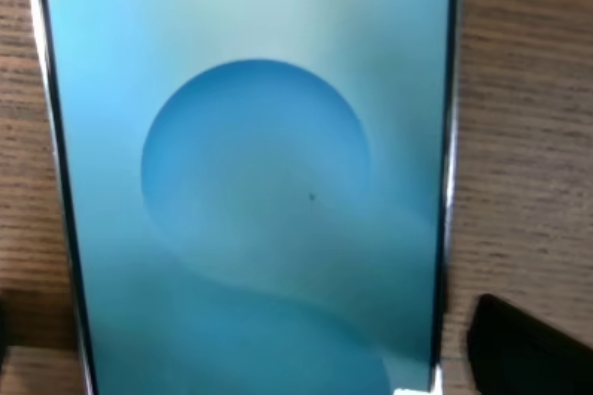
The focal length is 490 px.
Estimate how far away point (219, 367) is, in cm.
9.6
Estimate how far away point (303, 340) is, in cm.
9.5
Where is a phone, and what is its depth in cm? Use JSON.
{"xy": [248, 14], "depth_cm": 8.1}
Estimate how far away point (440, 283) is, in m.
0.10
